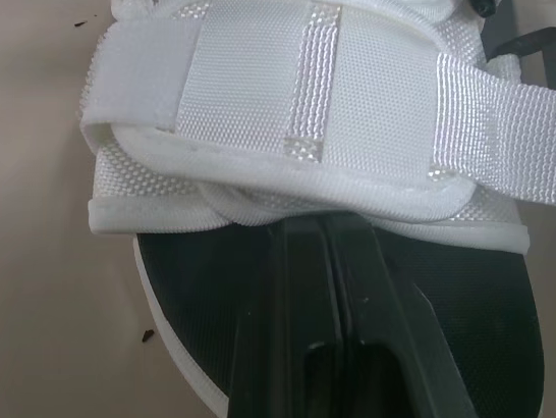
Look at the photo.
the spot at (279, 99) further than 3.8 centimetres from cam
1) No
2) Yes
2
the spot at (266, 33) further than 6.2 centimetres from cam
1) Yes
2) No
1
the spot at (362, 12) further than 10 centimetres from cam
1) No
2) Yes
1
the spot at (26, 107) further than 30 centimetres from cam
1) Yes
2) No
2
